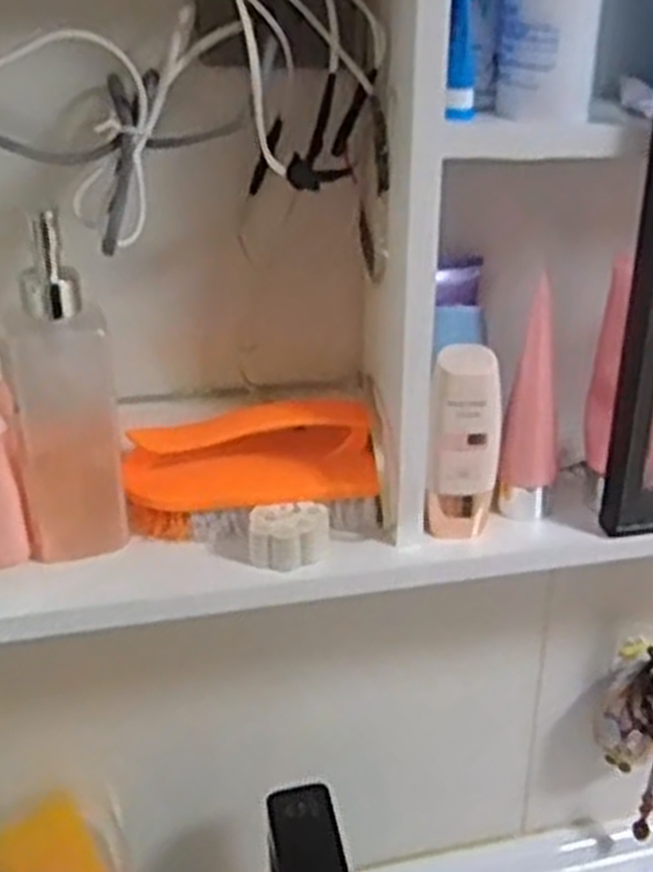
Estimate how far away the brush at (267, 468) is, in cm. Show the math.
Edge pixels: (122, 475), (376, 459)
Physical size parallel to the image plane ~ 13.8 cm
Size in the image = sqrt((376 - 122)**2 + (475 - 459)**2) = 255 px
Focal length ~ 1020 px
Distance = focal length * physical size / size in the image = 1020 * 13.8 / 255 = 55.2 cm
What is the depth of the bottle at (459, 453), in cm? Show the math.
Edge pixels: (469, 342), (459, 540)
Physical size parallel to the image plane ~ 10.8 cm
Size in the image = sqrt((469 - 459)**2 + (540 - 342)**2) = 198 px
Distance = focal length * physical size / size in the image = 1020 * 10.8 / 198 = 55.6 cm
